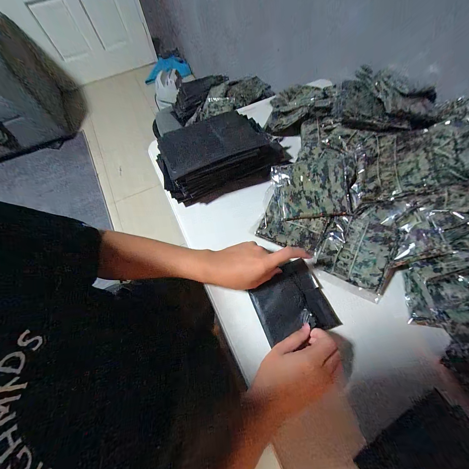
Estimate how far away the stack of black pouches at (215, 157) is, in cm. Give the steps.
Endpoints: (164, 187), (281, 145)
Actual span: about 28.8 cm
Span in pixels = sqrt((281 - 164)^2 + (187 - 145)^2) = 124 px
Focal length: about 200 px
Depth = focal length * actual span / span in pixels = 200 * 28.8 / 124 = 46.5 cm
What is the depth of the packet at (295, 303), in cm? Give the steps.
Endpoints: (297, 259), (327, 330)
Actual span: about 14.1 cm
Span in pixels = sqrt((327 - 297)^2 + (330 - 259)^2) = 77 px
Depth = focal length * actual span / span in pixels = 200 * 14.1 / 77 = 36.6 cm
